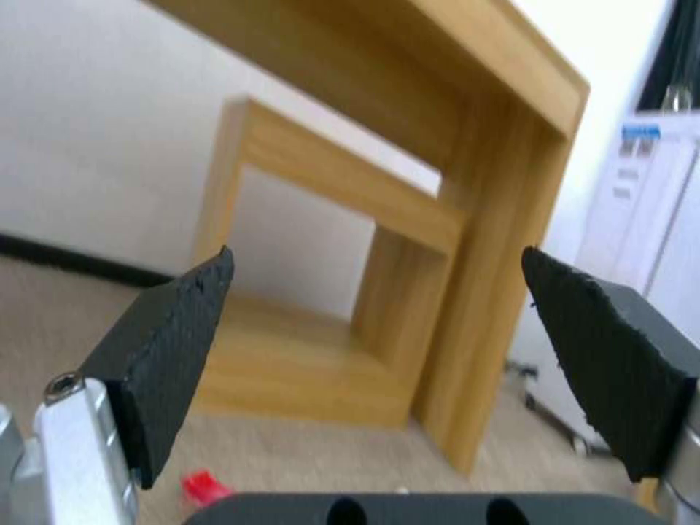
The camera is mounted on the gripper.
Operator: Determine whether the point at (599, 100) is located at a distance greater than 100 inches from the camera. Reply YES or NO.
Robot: NO.
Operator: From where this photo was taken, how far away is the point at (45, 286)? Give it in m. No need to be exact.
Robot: ~0.86 meters.
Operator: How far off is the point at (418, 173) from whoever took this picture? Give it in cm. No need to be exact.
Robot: ~142 centimeters.
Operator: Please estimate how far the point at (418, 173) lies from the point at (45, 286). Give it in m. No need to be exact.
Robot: ~1.21 meters.
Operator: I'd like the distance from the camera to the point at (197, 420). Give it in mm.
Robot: ~698 millimeters.
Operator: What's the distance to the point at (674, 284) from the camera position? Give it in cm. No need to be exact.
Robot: ~135 centimeters.
